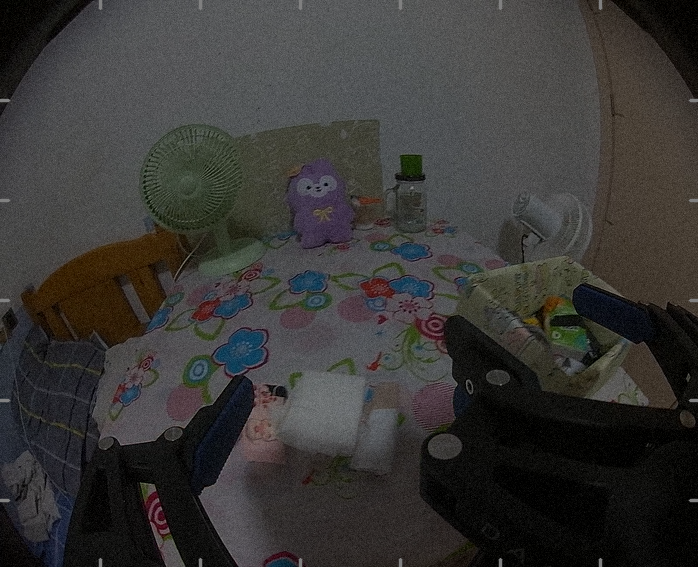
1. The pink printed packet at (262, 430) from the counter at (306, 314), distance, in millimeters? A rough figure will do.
195 mm
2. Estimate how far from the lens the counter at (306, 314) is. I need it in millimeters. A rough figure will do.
386 mm
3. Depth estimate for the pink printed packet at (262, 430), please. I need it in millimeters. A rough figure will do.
221 mm
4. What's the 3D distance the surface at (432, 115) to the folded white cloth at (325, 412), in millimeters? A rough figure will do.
753 mm
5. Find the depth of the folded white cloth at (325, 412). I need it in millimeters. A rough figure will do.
226 mm
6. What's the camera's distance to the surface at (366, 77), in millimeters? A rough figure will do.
497 mm
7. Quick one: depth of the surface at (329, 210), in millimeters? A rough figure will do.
561 mm
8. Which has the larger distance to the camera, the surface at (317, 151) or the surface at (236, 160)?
The surface at (317, 151)
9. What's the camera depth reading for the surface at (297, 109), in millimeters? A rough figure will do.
519 mm
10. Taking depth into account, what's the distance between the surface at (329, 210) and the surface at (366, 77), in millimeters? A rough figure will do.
383 mm
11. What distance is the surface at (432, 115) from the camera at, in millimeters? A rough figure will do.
581 mm
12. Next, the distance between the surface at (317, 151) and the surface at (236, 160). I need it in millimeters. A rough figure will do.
264 mm
